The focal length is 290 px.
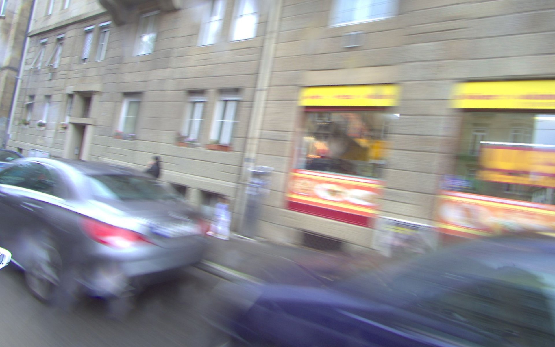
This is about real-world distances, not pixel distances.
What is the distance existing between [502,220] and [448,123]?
189 centimetres

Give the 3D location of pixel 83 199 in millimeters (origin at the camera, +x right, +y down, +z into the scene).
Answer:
(-2020, 183, 2947)

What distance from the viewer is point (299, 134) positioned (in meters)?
7.24

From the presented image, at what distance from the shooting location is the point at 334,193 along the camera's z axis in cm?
662

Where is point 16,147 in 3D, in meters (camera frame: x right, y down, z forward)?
(-15.13, -1.87, 16.46)

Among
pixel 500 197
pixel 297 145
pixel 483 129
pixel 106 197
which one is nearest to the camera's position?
pixel 106 197

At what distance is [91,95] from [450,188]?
14.2 m

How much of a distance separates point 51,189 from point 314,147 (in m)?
7.20

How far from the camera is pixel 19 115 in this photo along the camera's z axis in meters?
16.7

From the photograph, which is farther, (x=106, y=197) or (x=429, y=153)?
(x=429, y=153)

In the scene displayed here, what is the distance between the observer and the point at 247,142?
25.5 ft

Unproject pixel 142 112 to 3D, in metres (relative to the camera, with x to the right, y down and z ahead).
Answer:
(-5.02, -2.44, 10.55)

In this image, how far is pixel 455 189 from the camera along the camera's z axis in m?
5.43

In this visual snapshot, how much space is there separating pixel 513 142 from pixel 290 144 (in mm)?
7429

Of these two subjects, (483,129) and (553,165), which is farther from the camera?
(483,129)

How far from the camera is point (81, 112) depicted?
13.1 m

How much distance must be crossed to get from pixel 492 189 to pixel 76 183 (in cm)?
716

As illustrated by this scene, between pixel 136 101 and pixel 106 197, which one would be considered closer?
pixel 106 197

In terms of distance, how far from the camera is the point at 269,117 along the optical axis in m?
7.52

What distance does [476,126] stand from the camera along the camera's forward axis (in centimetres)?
593

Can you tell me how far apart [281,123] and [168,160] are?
14.4 ft

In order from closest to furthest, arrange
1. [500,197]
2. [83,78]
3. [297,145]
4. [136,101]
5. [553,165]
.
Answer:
[553,165]
[500,197]
[297,145]
[136,101]
[83,78]

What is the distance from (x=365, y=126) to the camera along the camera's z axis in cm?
1022
